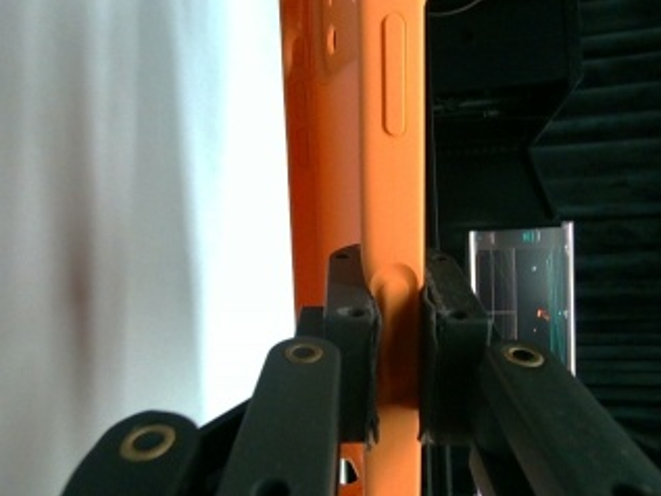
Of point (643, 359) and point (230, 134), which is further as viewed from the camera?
point (643, 359)

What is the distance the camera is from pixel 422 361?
7.8 centimetres

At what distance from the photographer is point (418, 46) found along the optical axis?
0.072m

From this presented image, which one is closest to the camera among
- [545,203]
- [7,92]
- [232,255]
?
[7,92]

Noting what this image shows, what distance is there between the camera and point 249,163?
9.99 inches

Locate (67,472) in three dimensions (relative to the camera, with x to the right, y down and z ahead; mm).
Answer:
(-73, 63, 127)

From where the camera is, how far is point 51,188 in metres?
0.126

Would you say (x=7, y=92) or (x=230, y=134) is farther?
(x=230, y=134)

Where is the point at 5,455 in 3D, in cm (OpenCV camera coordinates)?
(-7.8, 5.0, 11.0)

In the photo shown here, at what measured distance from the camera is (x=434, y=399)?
0.074 metres

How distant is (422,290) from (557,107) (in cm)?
143.8

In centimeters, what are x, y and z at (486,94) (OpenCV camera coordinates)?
(46.5, -45.5, 133.1)

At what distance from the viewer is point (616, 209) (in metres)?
1.667

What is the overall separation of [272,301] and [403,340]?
20.2 centimetres

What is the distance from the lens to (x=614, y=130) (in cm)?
166.8

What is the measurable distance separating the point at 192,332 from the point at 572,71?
1.288 metres

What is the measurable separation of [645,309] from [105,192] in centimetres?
198.0

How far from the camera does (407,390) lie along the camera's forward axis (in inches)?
3.19

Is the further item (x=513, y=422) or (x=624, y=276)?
(x=624, y=276)

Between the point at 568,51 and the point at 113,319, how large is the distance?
4.407 ft

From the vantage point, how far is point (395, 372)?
0.265 ft

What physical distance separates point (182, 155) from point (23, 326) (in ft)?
0.314

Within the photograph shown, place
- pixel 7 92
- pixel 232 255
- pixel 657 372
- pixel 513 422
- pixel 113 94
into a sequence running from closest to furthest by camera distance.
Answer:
pixel 513 422
pixel 7 92
pixel 113 94
pixel 232 255
pixel 657 372
